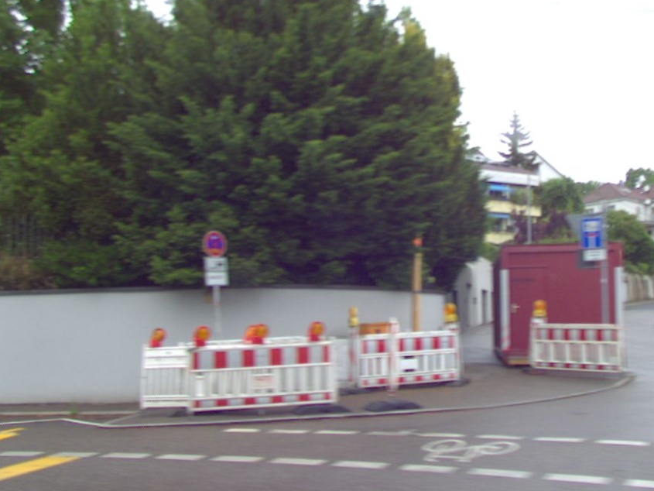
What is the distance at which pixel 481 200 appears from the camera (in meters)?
18.6

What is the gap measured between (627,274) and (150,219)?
11.3 metres

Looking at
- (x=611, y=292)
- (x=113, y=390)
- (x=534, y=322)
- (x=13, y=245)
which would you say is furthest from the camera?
(x=611, y=292)

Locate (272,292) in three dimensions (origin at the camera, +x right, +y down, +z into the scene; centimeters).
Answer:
(-101, 86, 1469)

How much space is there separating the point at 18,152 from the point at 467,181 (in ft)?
30.7

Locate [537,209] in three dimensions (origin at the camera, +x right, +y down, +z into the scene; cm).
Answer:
(1940, -321, 7028)

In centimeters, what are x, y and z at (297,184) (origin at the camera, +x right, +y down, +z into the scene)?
(-49, -103, 1374)

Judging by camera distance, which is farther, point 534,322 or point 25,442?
point 534,322

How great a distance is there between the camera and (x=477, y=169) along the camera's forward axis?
58.2 ft

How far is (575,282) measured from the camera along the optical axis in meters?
18.8

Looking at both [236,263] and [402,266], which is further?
[402,266]

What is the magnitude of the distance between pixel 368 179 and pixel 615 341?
6.27 m

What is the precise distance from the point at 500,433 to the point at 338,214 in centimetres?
647

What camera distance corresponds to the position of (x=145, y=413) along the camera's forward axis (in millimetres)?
13205

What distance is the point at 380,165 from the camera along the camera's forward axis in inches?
548

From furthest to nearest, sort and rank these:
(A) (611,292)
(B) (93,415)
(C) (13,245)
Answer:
(A) (611,292), (C) (13,245), (B) (93,415)

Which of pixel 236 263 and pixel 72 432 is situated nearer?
pixel 72 432

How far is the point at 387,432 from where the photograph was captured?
9589 millimetres

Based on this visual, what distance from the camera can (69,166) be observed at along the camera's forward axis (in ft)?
49.1

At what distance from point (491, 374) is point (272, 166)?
292 inches

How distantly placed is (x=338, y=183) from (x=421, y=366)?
3.91 metres

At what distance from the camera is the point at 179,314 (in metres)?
14.6

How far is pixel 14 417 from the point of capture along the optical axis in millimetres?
13420
